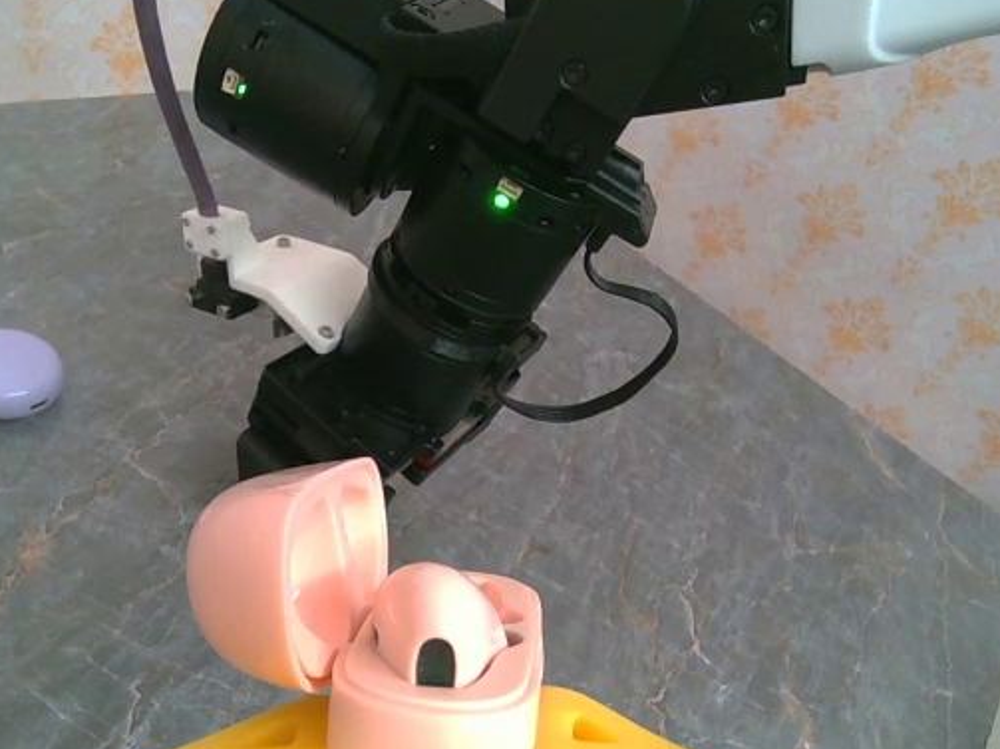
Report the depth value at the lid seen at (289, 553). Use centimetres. 7.4 cm
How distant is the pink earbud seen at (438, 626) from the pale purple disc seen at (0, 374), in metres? 0.337 m
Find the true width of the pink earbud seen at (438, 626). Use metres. 0.013 m
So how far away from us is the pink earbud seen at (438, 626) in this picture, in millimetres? 70 mm
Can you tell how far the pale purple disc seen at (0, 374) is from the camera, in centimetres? 34.6 cm
